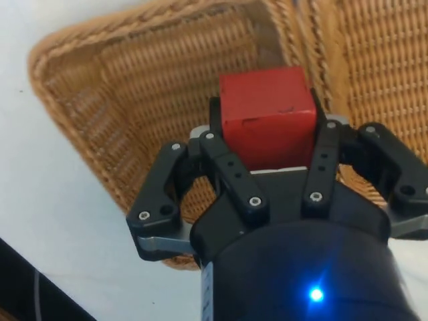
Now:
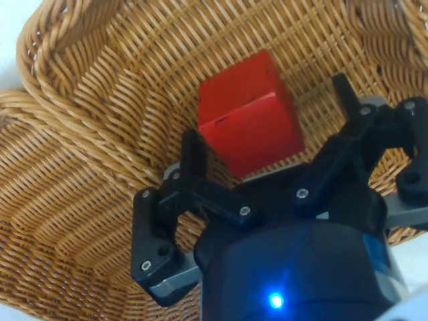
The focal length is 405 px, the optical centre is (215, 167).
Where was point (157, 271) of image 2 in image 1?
moved
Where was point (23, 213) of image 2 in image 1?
[147, 107]
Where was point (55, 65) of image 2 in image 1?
out of view
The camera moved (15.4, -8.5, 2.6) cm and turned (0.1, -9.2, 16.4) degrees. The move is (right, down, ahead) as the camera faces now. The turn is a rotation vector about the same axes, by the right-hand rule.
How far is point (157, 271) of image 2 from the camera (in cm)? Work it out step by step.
Same point in image 1: it moved, so can't triangulate
Depth ≈ 14.5 cm
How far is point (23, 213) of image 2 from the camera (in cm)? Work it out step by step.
Same point in image 1: (147, 107)
Lens distortion: small
Corrected for the turn = (147, 107) rotated by (-0.1, 9.2, -16.4) degrees = (198, 121)
Parallax in x = 198 − 23 = 175 px
Pixels from centre = 198 − 215 = -17 px
Depth = (focal length × move right − pixels from centre × move ahead) ÷ parallax = (405 × 15.4 − (-17) × 2.6) ÷ 175 = (6237 − (-44.2)) ÷ 175 = 6281.2 ÷ 175 = 35.9 cm
